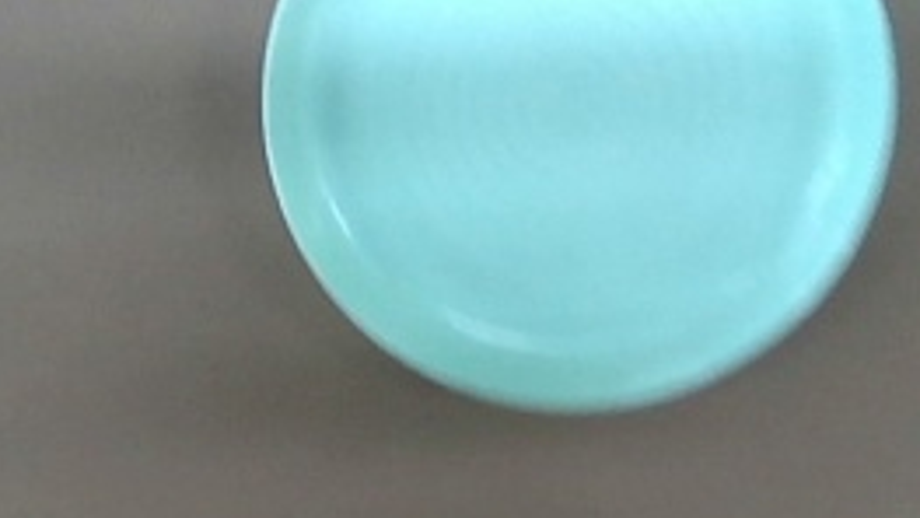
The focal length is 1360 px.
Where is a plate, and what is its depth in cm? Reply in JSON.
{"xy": [578, 57], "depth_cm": 40.6}
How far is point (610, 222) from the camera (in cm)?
42.1
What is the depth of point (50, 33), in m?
0.410
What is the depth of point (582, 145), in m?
0.414
